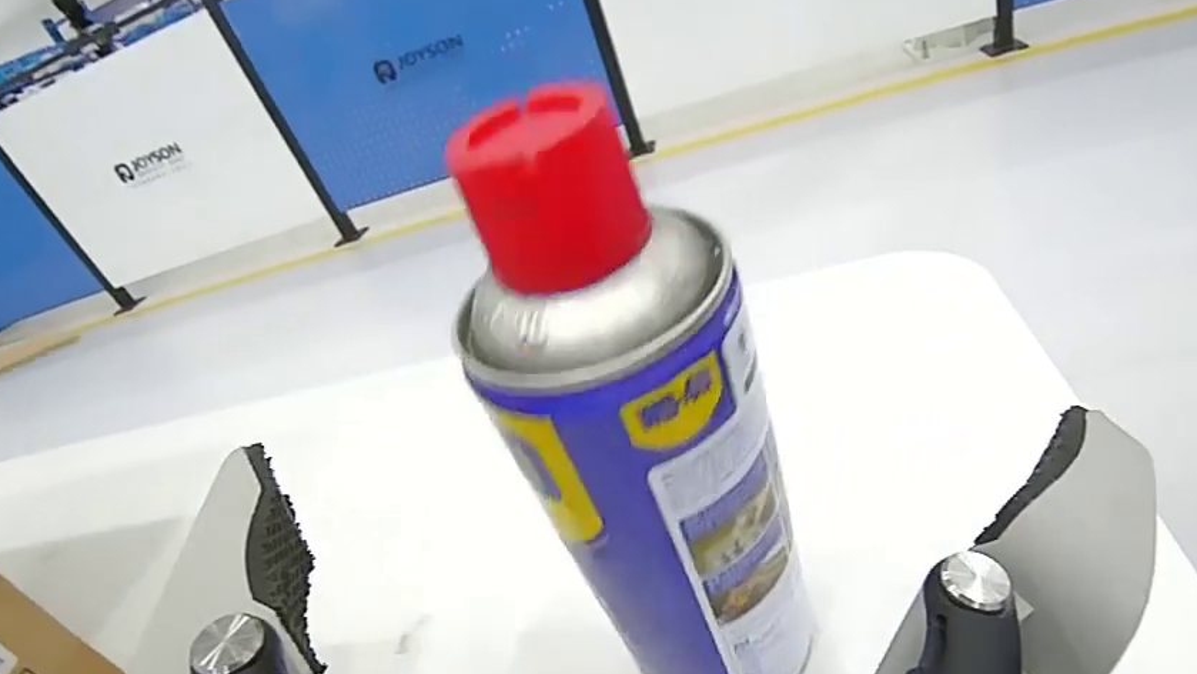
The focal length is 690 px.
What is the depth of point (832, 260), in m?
1.699
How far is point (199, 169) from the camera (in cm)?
304.8
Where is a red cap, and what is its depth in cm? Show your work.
Pixel: (554, 202)
Edge pixels: (474, 224), (626, 160)
Size in pixels = √((626 − 474)² + (224 − 160)²) = 165 px
Actual size ≈ 3.3 cm
Distance from the camera = focal length × actual size / size in pixels = 690 × 3.3 / 165 = 13.8 cm
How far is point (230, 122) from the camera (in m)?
2.910
